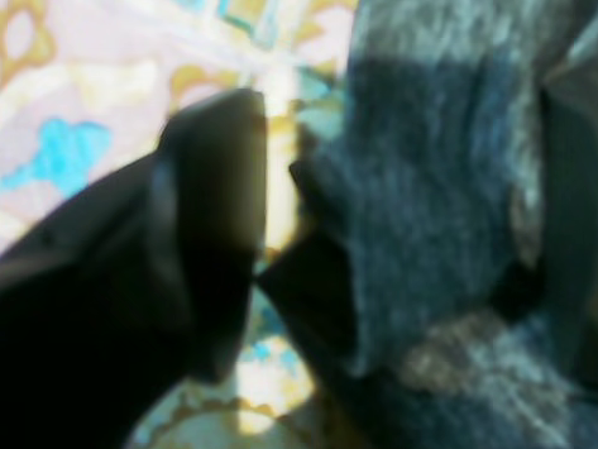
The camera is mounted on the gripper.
The estimated depth of the spot at <215, 44> from the camera is 17 centimetres.
The direct distance between the spot at <32, 272> and the spot at <206, 36> works out to 10 centimetres.
Looking through the camera, the spot at <32, 272> is about 8 centimetres away.
The spot at <215, 44> lies at a distance from the spot at <18, 27> of about 5 centimetres.
